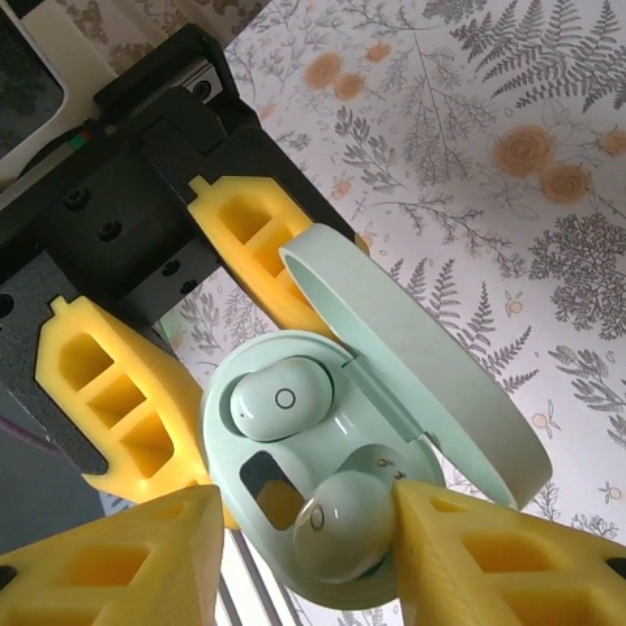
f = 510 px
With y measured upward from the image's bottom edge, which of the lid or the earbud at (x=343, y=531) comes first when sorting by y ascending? the earbud
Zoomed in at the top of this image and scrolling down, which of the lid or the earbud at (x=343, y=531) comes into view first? the lid
